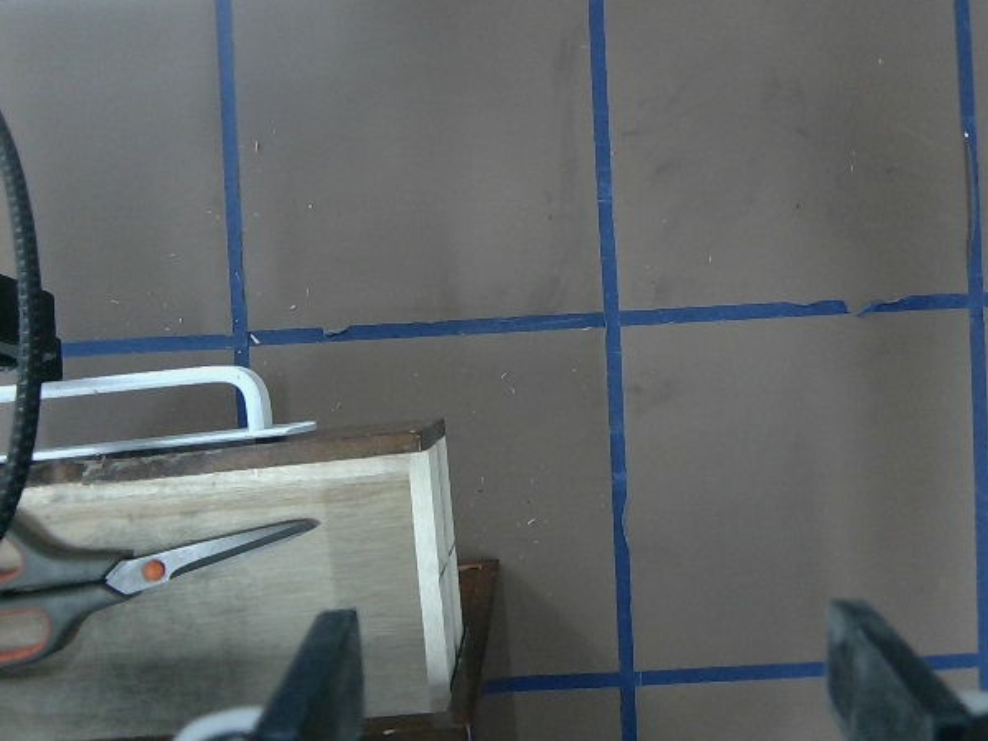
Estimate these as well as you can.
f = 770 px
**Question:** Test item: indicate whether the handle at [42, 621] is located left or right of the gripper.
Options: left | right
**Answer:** left

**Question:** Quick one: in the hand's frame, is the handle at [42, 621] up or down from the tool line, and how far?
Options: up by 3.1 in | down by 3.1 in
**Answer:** down by 3.1 in

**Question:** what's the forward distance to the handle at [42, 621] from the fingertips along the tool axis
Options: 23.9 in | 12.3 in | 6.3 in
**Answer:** 6.3 in

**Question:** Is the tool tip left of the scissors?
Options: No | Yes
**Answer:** No

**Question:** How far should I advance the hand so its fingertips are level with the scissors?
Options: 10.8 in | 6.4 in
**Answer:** 6.4 in

